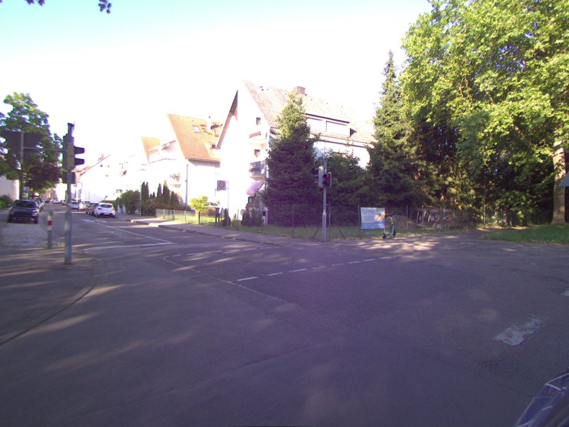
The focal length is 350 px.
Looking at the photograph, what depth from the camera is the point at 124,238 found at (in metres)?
15.0

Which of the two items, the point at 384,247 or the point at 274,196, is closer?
the point at 384,247

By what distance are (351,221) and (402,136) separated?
29.0ft

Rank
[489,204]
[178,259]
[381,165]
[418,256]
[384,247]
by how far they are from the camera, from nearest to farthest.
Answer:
[178,259] < [418,256] < [384,247] < [381,165] < [489,204]

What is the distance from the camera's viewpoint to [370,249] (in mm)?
12318

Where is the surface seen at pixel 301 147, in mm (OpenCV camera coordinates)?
(1209, -4478, 24769)

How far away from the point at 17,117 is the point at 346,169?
26.1 m

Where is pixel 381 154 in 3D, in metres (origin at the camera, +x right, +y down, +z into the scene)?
(7.76, -4.59, 28.67)

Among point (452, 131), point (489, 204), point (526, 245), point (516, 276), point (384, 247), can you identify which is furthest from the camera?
point (489, 204)

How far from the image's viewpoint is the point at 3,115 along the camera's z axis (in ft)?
90.4

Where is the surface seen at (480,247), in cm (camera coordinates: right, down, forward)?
(712, 117, 1306)

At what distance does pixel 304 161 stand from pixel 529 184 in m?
30.0

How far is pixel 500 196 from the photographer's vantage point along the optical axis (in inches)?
1392

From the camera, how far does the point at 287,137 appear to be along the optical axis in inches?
944

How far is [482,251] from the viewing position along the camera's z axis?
11.9 meters

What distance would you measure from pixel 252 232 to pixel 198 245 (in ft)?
19.7

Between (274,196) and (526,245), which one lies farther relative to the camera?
(274,196)

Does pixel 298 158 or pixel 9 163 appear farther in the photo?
pixel 9 163

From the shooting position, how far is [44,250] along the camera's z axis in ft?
35.0

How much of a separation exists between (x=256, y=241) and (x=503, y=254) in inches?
347

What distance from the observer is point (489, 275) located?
7.60m

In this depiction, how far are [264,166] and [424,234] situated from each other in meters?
13.3

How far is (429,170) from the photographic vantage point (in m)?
30.4
